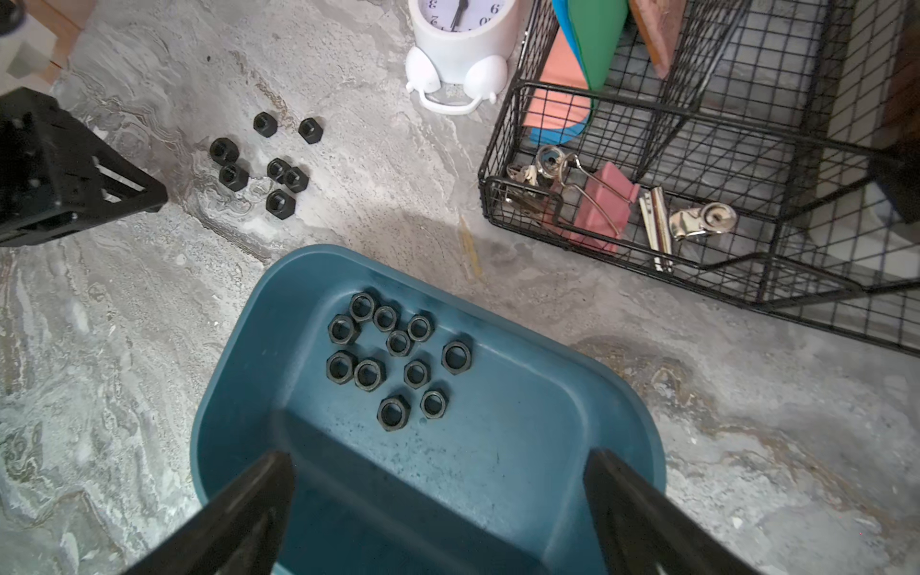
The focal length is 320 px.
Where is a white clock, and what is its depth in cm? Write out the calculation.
Pixel: (461, 51)
Opposite edges: (407, 57), (508, 57)
Apparent span = 508 - 407 = 101 px
True span ≈ 8.3 cm
Depth = focal length · true span / apparent span = 320 · 8.3 / 101 = 26.3 cm
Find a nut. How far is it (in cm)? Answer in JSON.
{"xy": [394, 408], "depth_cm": 23.4}
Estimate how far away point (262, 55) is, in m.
0.321
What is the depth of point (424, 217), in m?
0.264
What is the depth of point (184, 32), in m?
0.344
